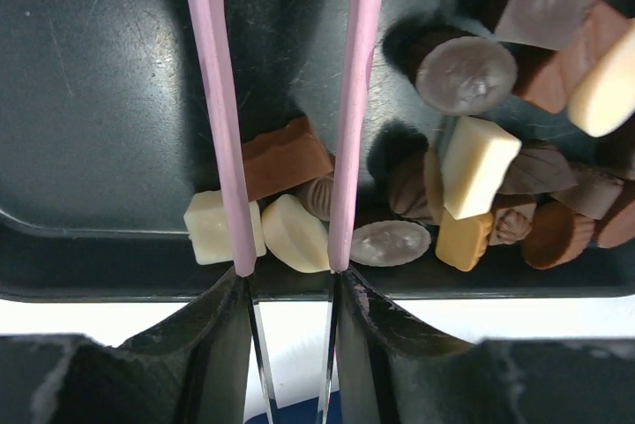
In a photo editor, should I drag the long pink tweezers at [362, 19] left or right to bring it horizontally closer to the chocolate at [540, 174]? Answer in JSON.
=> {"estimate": "right"}
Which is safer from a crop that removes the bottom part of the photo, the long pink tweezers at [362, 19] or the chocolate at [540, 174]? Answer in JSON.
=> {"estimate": "the long pink tweezers"}
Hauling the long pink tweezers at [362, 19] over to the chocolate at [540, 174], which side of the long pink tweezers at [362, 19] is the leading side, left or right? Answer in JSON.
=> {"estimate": "right"}
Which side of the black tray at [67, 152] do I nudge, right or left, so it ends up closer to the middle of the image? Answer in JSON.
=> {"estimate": "left"}
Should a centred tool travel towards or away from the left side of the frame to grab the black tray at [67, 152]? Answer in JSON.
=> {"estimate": "towards"}
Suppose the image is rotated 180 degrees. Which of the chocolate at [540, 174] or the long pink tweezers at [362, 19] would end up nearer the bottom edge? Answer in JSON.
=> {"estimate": "the long pink tweezers"}
